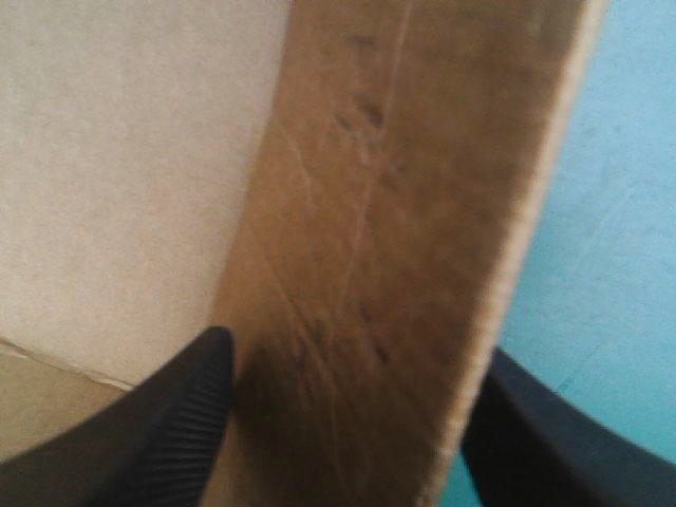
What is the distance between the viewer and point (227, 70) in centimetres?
15.4

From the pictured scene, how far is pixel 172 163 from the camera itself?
6.44 inches

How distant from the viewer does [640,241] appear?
0.516 ft

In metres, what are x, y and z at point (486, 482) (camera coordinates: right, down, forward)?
(0.028, 0.048, 0.100)

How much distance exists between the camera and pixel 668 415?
6.64 inches

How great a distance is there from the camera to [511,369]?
0.099 meters

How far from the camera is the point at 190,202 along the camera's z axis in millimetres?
166

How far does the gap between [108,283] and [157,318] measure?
2.0cm

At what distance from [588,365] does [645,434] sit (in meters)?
0.030

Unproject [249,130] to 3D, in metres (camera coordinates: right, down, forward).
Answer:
(-0.026, -0.030, 0.158)

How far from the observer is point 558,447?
7.4 cm

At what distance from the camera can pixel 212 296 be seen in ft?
0.568

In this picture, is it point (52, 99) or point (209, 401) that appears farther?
point (52, 99)

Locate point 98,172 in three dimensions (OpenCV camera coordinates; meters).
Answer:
(-0.076, -0.018, 0.167)

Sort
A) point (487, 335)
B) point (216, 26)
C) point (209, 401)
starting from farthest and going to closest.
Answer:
1. point (216, 26)
2. point (209, 401)
3. point (487, 335)

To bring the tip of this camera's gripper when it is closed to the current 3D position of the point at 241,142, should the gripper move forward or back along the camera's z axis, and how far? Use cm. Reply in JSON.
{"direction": "forward", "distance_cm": 3.7}

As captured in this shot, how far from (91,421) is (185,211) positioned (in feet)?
0.311

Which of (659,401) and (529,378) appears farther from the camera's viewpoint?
(659,401)

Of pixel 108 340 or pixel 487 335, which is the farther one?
pixel 108 340

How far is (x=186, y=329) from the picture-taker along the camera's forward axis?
0.177 metres

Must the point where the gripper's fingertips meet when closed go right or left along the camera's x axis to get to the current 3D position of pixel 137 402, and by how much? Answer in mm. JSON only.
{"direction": "left", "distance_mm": 33}

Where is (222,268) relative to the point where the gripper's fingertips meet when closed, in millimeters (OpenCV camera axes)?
(-39, -19, 48)

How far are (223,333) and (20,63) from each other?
11.3 cm

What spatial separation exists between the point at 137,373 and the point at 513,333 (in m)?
0.128

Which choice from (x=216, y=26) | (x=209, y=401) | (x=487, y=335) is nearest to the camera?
(x=487, y=335)

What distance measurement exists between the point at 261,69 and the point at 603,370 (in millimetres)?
142

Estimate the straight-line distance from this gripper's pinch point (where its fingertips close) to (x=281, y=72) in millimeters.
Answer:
82
